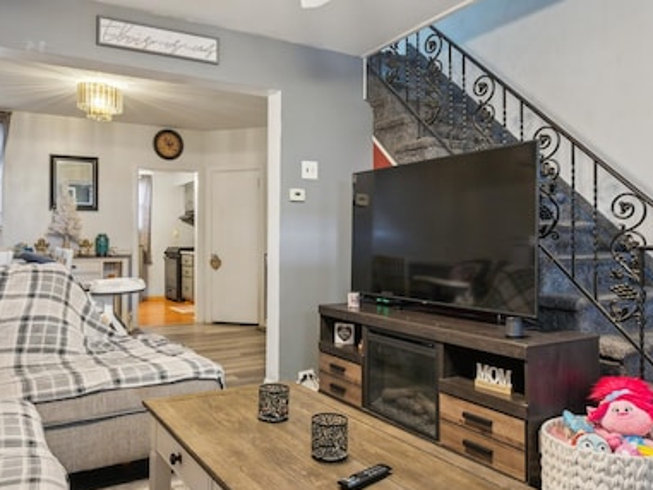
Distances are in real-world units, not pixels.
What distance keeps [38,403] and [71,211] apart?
4.34 meters

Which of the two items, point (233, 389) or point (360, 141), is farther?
point (360, 141)

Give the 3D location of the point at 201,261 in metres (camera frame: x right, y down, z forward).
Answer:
(-1.59, 0.20, 6.44)

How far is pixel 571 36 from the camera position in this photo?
11.7 feet

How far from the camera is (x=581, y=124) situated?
3.52 meters

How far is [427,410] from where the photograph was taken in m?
2.65

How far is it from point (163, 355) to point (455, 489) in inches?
64.5

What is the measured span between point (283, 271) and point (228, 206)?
3166mm

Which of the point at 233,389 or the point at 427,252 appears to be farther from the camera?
the point at 427,252

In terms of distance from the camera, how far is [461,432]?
2442mm

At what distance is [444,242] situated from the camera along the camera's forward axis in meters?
2.79

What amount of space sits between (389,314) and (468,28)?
8.94ft

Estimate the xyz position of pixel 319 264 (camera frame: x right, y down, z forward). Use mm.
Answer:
(-58, 138, 3729)

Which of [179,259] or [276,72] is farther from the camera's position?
[179,259]

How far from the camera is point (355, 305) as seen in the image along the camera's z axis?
3.16 m

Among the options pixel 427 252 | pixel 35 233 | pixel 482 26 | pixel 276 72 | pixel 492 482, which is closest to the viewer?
pixel 492 482

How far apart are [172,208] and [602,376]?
26.4ft

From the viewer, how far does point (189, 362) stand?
241cm

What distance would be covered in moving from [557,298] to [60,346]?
2.47 metres

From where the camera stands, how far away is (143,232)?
8872 millimetres

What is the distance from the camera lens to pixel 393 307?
125 inches

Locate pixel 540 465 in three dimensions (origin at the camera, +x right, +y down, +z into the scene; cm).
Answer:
(86, 89, 218)

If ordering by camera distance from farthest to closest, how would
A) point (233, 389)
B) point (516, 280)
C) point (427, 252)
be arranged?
point (427, 252)
point (516, 280)
point (233, 389)
